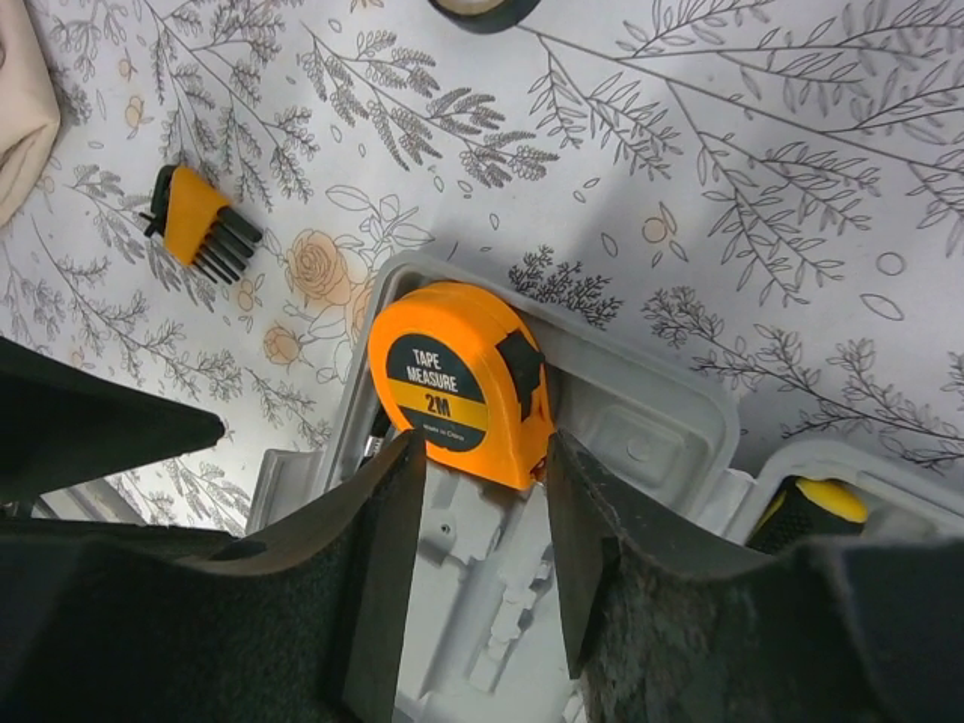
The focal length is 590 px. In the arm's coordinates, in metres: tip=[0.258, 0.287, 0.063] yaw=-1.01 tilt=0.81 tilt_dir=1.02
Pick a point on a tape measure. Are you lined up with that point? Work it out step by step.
Tape measure: pixel (457, 362)
Where the gripper would land if lowered straight down: (513, 424)
Offset right in the image ~ -0.016 m
Offset up in the image ~ 0.017 m
Image right, in the arm's axes = (cos(yaw), sin(yaw)) = (cos(-1.01), sin(-1.01)) = (0.532, -0.847)
Image up, in the arm's axes = (-sin(yaw), cos(yaw)) = (0.847, 0.532)
Move = offset right * image right + offset up * image up = -0.016 * (0.532, -0.847) + 0.017 * (0.847, 0.532) = (0.006, 0.023) m
Goal = tip + move = (0.258, 0.287) + (0.006, 0.023) = (0.264, 0.310) m
Length of the move = sqrt(0.006**2 + 0.023**2) = 0.024 m
Lined up (within 0.02 m)? 0.024 >= 0.02, so no
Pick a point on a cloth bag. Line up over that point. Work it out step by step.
Cloth bag: pixel (27, 104)
Where the gripper would land if lowered straight down: (513, 424)
Offset right in the image ~ -0.250 m
Offset up in the image ~ 0.118 m
Image right, in the arm's axes = (cos(yaw), sin(yaw)) = (cos(-1.01), sin(-1.01)) = (0.532, -0.847)
Image up, in the arm's axes = (-sin(yaw), cos(yaw)) = (0.847, 0.532)
Move = offset right * image right + offset up * image up = -0.250 * (0.532, -0.847) + 0.118 * (0.847, 0.532) = (-0.033, 0.275) m
Goal = tip + move = (0.258, 0.287) + (-0.033, 0.275) = (0.225, 0.562) m
Length of the move = sqrt((-0.033)**2 + 0.275**2) = 0.277 m
Lined up before the move (within 0.02 m)? 0.277 >= 0.02, so no
